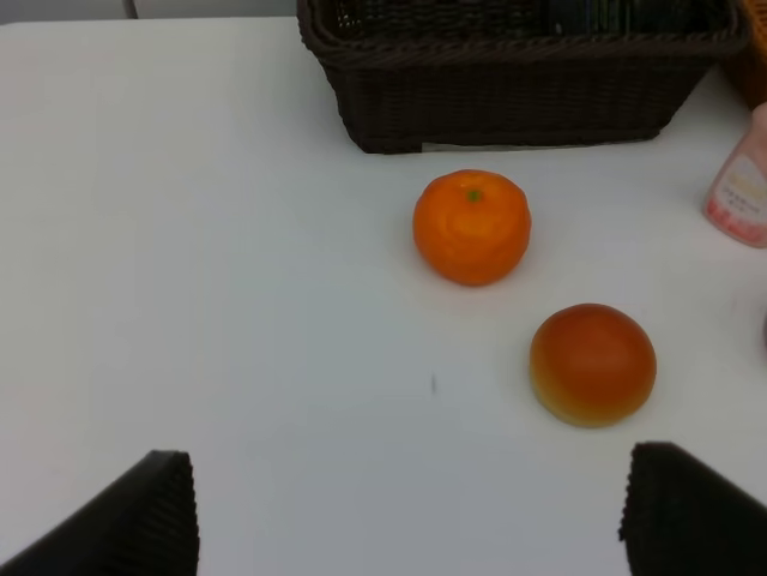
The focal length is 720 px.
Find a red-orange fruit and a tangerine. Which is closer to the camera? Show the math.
Red-orange fruit: pixel (593, 364), depth ≈ 35.5 cm
Tangerine: pixel (470, 227), depth ≈ 41.1 cm
Comparison: 35.5 < 41.1
Answer: red-orange fruit
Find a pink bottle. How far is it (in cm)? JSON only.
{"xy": [743, 185], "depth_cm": 42.9}
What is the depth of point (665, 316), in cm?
42.5
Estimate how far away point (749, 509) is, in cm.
9.5
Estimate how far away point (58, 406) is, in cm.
38.2
